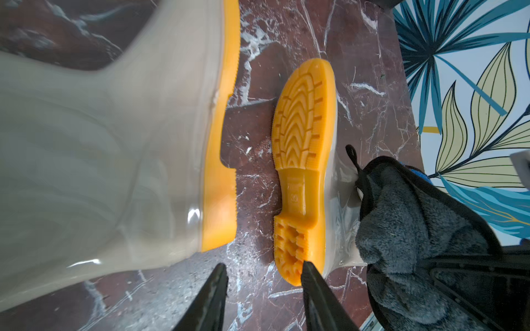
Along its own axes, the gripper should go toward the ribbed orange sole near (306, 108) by 46 mm right and 49 mm up.
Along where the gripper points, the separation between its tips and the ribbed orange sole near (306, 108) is 140 mm.
